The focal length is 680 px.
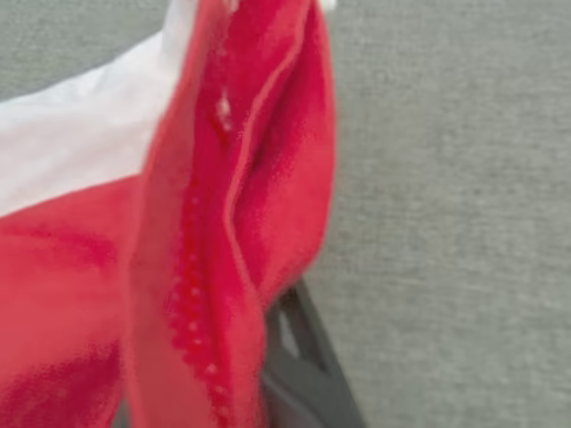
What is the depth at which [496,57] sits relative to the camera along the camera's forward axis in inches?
6.85

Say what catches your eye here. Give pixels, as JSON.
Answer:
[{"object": "red hem", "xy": [224, 200]}]

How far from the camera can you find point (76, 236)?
12.6 centimetres

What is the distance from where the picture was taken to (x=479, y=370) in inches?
4.79

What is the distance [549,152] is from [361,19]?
6.3 cm

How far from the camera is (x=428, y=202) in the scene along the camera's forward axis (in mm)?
145

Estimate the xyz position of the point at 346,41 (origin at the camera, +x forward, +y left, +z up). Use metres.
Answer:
(0.179, -0.016, 0.045)

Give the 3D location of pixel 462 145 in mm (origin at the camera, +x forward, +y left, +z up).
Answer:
(155, -40, 16)

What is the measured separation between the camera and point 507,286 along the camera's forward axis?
132 millimetres

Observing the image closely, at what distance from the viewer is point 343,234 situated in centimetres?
14.0

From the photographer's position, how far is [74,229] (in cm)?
12.6

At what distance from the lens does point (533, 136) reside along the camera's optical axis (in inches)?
6.14
